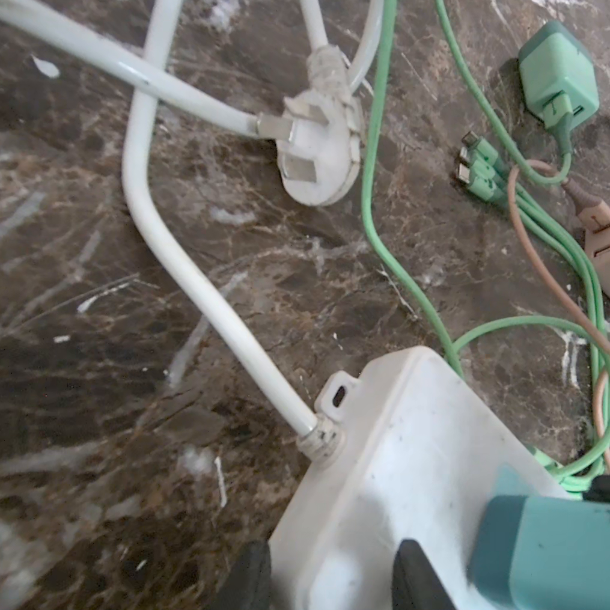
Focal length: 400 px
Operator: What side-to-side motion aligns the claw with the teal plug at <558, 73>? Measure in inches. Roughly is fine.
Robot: right 5 inches
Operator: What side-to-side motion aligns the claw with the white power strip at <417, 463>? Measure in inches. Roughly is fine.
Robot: right 1 inch
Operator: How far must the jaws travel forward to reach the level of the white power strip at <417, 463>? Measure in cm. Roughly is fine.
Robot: roughly 2 centimetres
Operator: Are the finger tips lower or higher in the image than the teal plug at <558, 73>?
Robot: lower
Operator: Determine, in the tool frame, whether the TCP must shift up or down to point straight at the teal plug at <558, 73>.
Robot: up
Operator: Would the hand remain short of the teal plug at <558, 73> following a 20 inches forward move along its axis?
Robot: no
